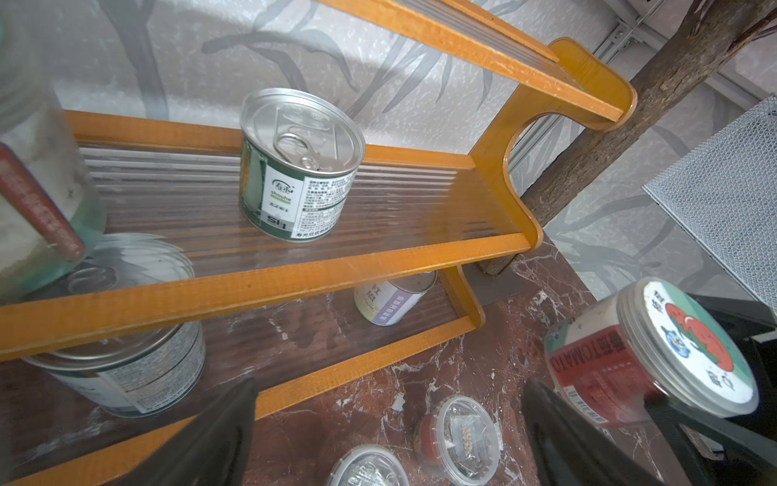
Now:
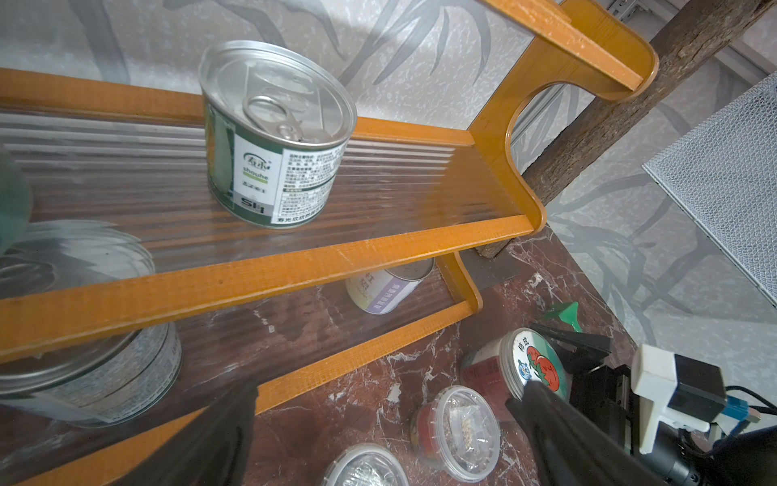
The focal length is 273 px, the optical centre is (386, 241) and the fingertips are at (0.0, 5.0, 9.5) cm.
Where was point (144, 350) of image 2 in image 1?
[181, 345]
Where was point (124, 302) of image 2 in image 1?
[173, 300]
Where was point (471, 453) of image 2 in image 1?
[471, 461]
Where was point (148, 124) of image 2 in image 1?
[191, 154]
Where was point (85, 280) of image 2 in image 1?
[139, 282]
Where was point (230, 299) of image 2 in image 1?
[256, 300]
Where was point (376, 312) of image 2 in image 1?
[382, 323]
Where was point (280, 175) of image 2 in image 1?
[301, 197]
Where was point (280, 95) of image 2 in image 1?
[302, 132]
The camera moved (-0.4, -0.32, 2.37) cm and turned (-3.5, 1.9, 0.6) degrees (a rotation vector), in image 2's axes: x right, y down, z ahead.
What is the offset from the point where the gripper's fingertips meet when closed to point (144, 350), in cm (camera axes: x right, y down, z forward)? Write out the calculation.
Match in image 1: (181, 345)
Lens distortion: small
Without the rotation = (181, 345) rotated by (3.5, -1.9, -0.6) degrees = (172, 331)
Parallax in x = 172 - 144 = 28 px
Pixels from centre = 172 - 386 = -214 px
Depth = (focal length × move right - pixels from centre × move ahead) / parallax = (273 × (-0.4) - (-214) × 2.37) / 28 = (-109.2 - (-507.18)) / 28 = 397.98 / 28 = 14.2 cm
Right of the camera ≈ -12.7 cm
Down from the camera ≈ 5.3 cm
Offset = (right, down, depth) - fingertips = (-12.7, 5.3, 14.2) - (0.0, 5.0, 9.5) = (-12.7, 0.3, 4.7) cm
Is that point where the fingertips would close? no
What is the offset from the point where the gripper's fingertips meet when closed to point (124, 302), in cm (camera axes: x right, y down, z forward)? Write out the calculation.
Match in image 1: (173, 300)
Lens distortion: small
Without the rotation = (173, 300) rotated by (3.5, -1.9, -0.6) degrees = (161, 286)
Parallax in x = 161 - 124 = 37 px
Pixels from centre = 161 - 386 = -225 px
Depth = (focal length × move right - pixels from centre × move ahead) / parallax = (273 × (-0.4) - (-225) × 2.37) / 37 = (-109.2 - (-533.25)) / 37 = 424.05 / 37 = 11.5 cm
Right of the camera ≈ -11.1 cm
Down from the camera ≈ 2.4 cm
Offset = (right, down, depth) - fingertips = (-11.1, 2.4, 11.5) - (0.0, 5.0, 9.5) = (-11.1, -2.6, 2.0) cm
Is that point where the fingertips would close? no
